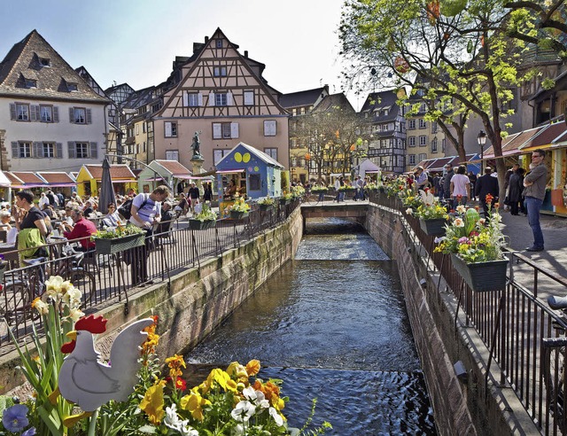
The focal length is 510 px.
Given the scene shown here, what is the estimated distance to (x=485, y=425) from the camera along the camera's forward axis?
4.32 metres

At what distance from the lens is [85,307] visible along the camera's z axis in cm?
741

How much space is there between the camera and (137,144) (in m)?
61.5

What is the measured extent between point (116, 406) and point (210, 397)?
2.11 feet

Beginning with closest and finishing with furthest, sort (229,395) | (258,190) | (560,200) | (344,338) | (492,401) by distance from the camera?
(229,395) < (492,401) < (344,338) < (560,200) < (258,190)

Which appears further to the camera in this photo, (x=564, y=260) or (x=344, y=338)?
(x=344, y=338)

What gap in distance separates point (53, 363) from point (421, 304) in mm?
7702

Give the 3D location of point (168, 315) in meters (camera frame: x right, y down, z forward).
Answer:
(-2.08, 1.76, 9.26)

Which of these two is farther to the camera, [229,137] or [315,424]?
[229,137]

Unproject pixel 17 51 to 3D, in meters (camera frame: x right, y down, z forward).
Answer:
(-21.56, -13.45, 41.28)

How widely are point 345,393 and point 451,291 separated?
2.49 meters

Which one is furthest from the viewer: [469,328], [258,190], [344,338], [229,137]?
[229,137]

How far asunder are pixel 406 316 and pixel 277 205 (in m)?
9.17

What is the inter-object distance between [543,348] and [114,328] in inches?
233

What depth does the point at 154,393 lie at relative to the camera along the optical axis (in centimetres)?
295

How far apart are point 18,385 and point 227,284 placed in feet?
24.6

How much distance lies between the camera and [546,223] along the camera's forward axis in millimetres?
15391

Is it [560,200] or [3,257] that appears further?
[560,200]

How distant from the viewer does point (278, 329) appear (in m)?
11.8

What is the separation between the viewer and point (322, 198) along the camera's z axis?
38.9 metres

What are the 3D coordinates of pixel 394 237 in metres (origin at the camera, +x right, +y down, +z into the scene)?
(4.49, 0.80, 20.56)

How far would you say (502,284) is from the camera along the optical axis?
494 cm

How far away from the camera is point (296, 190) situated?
1192 inches
